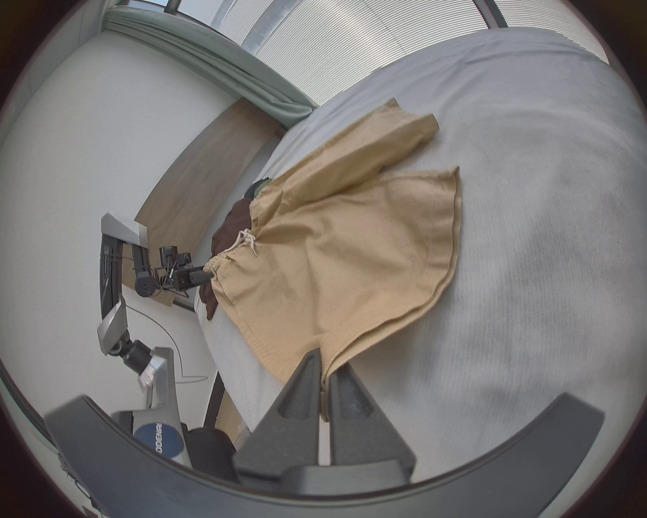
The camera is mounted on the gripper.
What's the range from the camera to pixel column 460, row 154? 5.4 in.
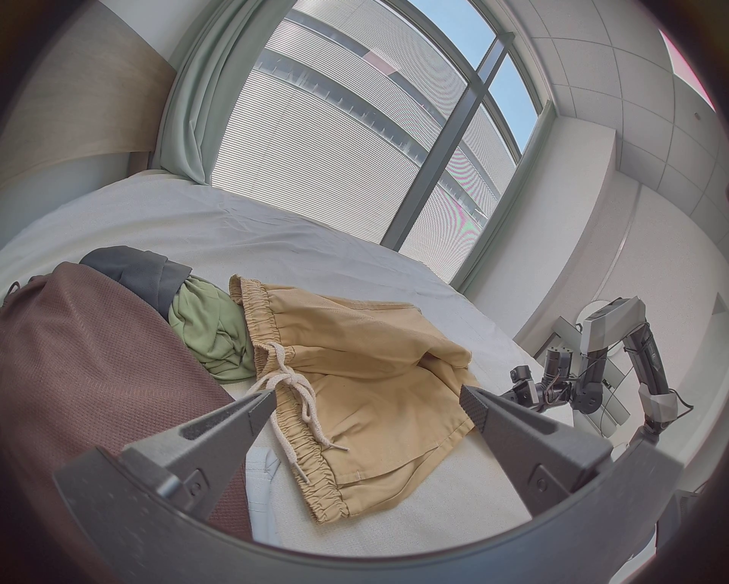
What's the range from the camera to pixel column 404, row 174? 51.4 in.
